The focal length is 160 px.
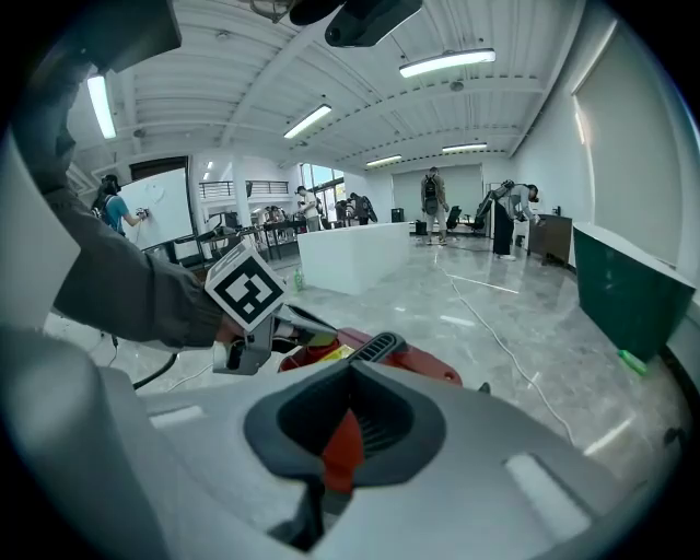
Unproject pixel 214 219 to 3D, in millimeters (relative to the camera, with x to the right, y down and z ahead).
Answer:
(-3095, -1342, 2971)

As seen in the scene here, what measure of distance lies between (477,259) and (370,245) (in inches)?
74.50

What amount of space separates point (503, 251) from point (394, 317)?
7.932 ft

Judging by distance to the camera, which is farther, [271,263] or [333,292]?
[271,263]

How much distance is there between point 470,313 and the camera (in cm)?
96.4

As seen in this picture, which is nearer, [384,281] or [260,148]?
[384,281]

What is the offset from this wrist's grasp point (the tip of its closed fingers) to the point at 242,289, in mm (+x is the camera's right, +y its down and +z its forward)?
(-104, -42, 42)

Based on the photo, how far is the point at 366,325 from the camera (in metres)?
1.011

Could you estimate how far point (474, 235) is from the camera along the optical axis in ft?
16.405

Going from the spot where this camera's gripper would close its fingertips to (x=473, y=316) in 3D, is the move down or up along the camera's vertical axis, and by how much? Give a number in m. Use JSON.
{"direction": "down", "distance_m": 0.197}

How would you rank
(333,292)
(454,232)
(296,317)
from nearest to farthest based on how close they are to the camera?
(296,317) < (333,292) < (454,232)

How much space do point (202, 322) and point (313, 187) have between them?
6.908 metres

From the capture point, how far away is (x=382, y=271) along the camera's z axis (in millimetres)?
1743

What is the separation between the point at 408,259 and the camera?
8.047 feet

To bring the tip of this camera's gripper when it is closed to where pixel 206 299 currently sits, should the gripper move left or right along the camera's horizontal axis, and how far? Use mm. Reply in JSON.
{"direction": "left", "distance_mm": 138}

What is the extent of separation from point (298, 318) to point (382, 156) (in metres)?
6.147

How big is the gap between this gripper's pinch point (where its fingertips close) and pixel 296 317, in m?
0.128

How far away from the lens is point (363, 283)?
148.9cm

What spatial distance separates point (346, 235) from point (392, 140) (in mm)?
4382

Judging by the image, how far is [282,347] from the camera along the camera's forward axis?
0.244 meters

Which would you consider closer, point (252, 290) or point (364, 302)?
point (252, 290)

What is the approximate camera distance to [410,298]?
1.293 metres

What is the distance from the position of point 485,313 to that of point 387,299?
2.403 ft

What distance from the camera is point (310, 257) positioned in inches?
64.93

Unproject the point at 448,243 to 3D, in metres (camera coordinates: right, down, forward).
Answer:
(2.434, -0.884, 3.735)

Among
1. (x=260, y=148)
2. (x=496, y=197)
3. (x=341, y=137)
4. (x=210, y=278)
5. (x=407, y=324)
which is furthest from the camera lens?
(x=341, y=137)

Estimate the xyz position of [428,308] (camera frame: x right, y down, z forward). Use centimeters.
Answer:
(54.2, 21.6, 109.7)
